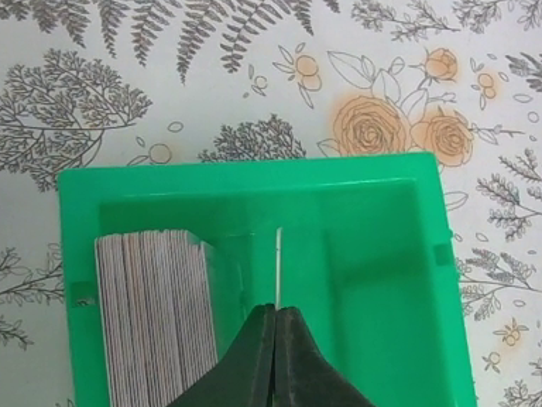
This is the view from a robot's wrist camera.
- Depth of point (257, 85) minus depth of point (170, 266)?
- 11.2 cm behind.
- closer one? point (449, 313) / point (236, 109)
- Closer: point (449, 313)
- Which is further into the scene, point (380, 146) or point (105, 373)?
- That's point (380, 146).
